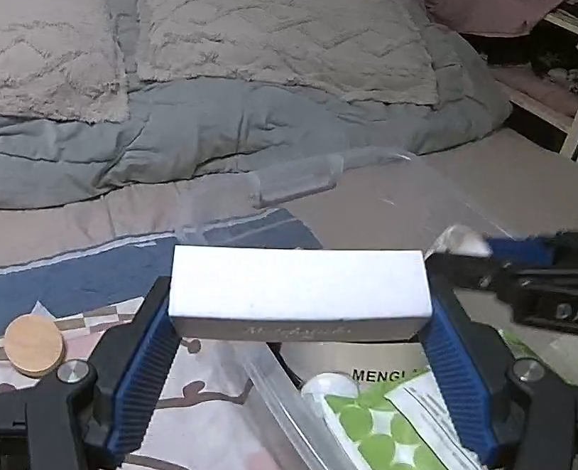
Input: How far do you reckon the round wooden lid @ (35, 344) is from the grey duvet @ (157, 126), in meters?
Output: About 0.403 m.
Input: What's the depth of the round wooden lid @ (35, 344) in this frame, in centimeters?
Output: Approximately 38.4 cm.
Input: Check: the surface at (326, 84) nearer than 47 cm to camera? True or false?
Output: false
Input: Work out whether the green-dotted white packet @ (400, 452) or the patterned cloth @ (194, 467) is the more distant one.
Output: The patterned cloth is further.
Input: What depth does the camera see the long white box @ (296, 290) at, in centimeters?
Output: The camera is 10.6 cm from the long white box @ (296, 290).
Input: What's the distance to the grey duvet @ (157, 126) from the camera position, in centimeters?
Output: Somewhere near 66.1 cm.
